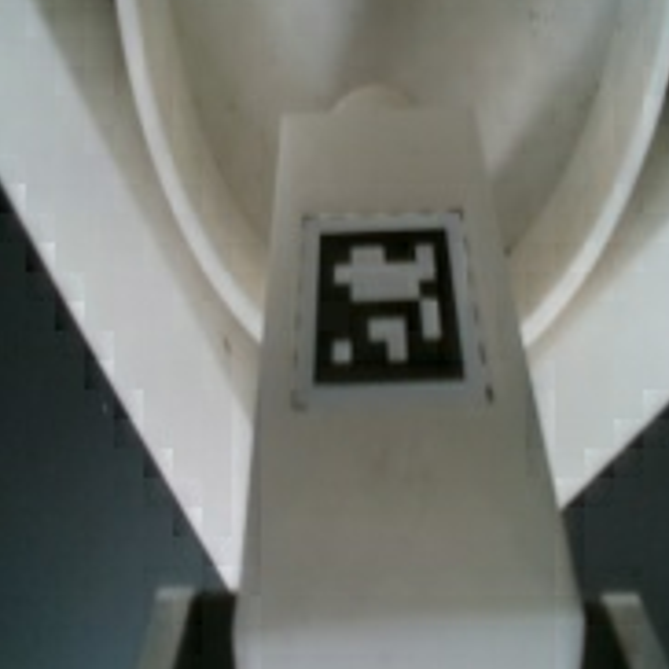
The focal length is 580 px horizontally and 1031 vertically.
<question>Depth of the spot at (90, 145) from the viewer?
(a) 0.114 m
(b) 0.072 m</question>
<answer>(a) 0.114 m</answer>
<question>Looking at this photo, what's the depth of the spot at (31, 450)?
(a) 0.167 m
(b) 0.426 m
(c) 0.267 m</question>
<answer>(a) 0.167 m</answer>
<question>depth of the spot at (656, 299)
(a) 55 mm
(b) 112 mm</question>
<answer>(b) 112 mm</answer>
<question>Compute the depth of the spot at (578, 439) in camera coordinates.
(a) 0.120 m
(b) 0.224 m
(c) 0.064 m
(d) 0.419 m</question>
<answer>(a) 0.120 m</answer>
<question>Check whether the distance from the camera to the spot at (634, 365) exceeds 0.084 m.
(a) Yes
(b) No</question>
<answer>(a) Yes</answer>
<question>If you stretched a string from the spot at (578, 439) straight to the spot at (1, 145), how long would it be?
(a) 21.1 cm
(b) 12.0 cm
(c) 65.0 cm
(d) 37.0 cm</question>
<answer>(b) 12.0 cm</answer>
